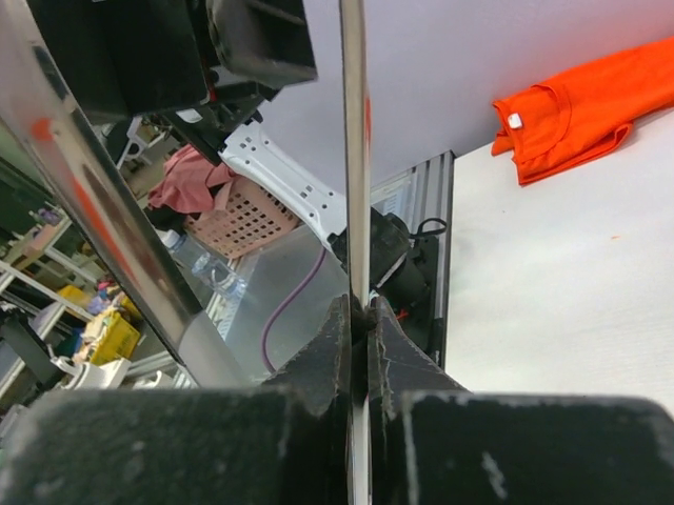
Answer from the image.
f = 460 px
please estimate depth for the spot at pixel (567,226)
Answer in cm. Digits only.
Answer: 52.4
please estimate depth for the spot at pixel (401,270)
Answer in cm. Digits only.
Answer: 56.2
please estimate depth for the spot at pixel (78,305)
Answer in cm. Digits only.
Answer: 376.9
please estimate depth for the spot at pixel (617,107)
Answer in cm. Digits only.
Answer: 56.3
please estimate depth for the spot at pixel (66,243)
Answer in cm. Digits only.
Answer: 443.4
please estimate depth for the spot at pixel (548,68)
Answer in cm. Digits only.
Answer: 66.1
